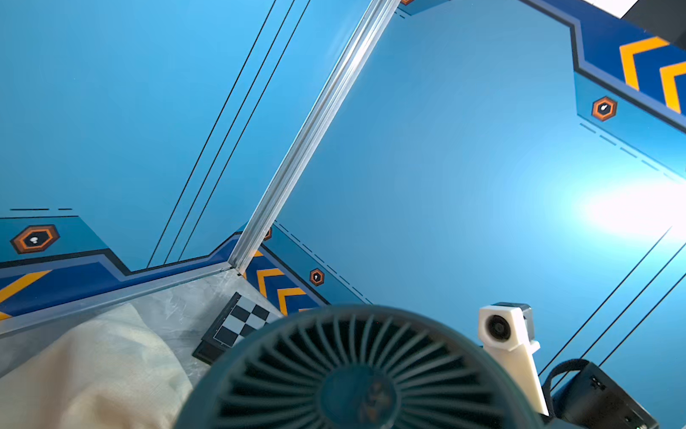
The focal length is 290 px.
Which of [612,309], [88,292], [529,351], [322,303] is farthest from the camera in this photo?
[322,303]

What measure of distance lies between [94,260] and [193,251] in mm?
212

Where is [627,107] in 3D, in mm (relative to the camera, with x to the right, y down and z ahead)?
(569, -199, 547)

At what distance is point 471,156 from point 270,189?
52.0cm

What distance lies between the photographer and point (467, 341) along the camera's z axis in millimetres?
72

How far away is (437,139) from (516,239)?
277 millimetres

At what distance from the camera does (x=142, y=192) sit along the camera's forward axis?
49.3 centimetres

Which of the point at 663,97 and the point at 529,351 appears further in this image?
the point at 663,97

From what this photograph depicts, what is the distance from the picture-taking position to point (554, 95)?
0.590 meters

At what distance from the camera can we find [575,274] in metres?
0.582

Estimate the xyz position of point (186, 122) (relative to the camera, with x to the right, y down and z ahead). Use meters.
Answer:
(-0.252, -0.139, 0.484)

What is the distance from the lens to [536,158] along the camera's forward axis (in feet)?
1.979

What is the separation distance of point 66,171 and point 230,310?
13.28 inches

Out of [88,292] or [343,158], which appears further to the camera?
[343,158]

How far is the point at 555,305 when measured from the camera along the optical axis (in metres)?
0.597

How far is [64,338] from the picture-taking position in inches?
14.68

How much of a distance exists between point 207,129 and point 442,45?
1.774 ft

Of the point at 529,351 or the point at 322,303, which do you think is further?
the point at 322,303

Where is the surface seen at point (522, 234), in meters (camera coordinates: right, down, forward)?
(0.401, 0.042, 0.616)

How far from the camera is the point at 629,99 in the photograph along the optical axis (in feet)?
1.790

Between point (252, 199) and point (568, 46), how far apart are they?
0.789m

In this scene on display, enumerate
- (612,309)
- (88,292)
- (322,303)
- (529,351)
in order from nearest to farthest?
1. (529,351)
2. (88,292)
3. (612,309)
4. (322,303)

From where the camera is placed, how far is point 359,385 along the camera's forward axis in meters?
0.070
